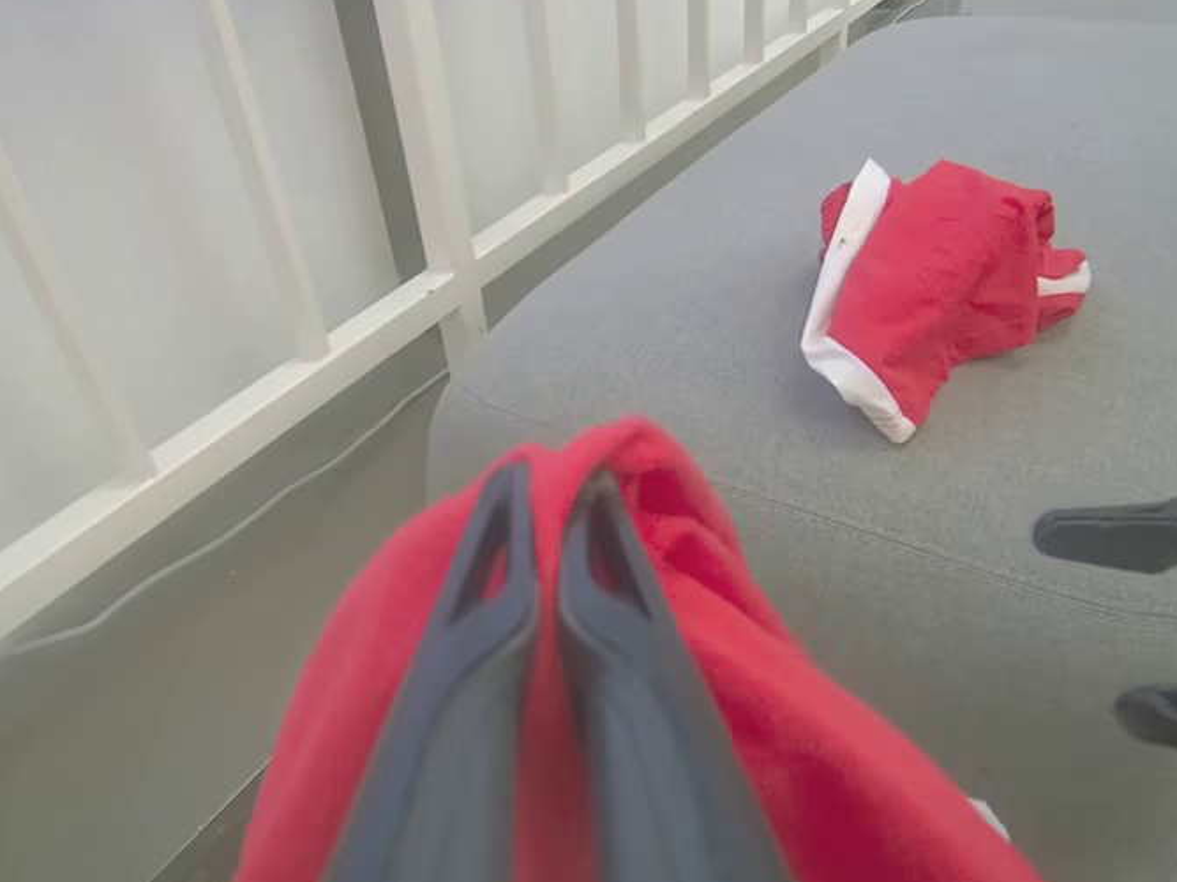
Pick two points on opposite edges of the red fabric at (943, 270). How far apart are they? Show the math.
Real span ~ 12.8 cm
Edges: (888, 195), (1003, 351)
Apparent span = sqrt((1003 - 888)**2 + (351 - 195)**2) = 194 px
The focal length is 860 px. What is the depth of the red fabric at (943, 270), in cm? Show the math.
Distance from the camera = focal length * real span / apparent span = 860 * 12.8 / 194 = 56.7 cm
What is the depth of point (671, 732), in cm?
6.7
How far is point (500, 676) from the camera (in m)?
0.074
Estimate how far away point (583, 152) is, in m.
1.246
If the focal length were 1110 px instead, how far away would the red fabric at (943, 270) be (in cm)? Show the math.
Distance from the camera = focal length * real span / apparent span = 1110 * 12.8 / 194 = 73.2 cm
